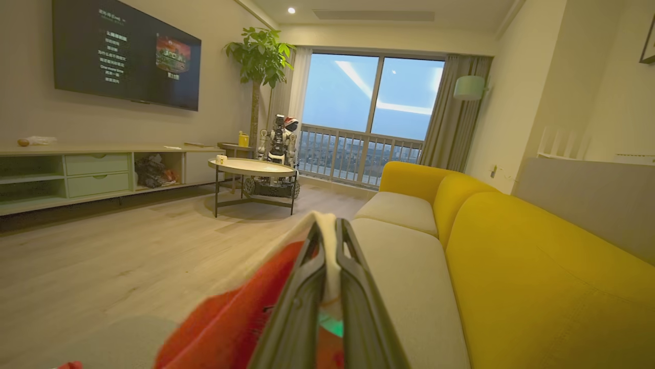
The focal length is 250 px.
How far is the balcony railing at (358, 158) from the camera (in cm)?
325.5
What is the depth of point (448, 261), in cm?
126.0
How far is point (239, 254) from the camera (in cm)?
153.0
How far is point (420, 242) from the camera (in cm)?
126.1
